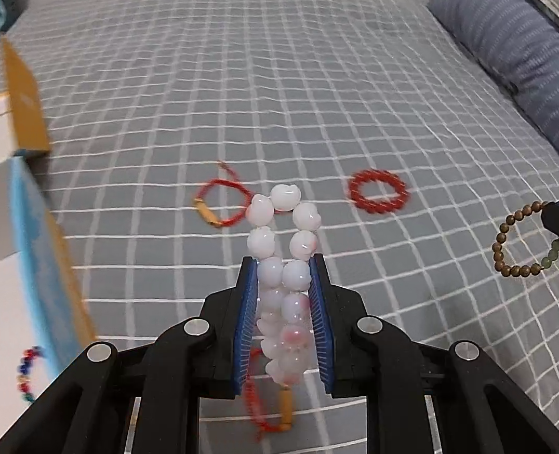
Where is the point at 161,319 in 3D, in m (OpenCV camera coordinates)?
(-0.104, 0.084, 0.265)

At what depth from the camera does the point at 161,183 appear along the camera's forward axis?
1.175 feet

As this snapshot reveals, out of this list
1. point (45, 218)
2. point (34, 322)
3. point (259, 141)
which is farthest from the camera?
point (259, 141)

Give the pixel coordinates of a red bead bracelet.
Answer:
[378, 191]

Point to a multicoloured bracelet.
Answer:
(27, 368)

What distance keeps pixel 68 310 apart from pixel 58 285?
2.2 centimetres

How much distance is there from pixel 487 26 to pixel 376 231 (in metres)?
0.76

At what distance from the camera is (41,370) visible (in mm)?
214

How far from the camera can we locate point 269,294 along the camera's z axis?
0.387 feet

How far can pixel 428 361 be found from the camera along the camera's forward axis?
0.07m

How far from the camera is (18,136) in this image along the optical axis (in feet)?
0.70

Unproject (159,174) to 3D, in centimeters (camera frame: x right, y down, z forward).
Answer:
(-14.6, -6.1, 36.7)

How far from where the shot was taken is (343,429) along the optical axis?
0.23 meters

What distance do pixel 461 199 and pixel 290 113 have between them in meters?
0.28

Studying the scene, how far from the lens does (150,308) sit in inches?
10.59

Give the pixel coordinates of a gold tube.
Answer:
(208, 212)

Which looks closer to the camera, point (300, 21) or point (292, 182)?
point (292, 182)

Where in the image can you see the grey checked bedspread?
(284, 84)

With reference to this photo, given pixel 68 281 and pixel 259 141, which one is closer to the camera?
pixel 68 281

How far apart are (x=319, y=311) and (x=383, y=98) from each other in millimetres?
549

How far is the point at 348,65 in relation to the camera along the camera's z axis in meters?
0.60
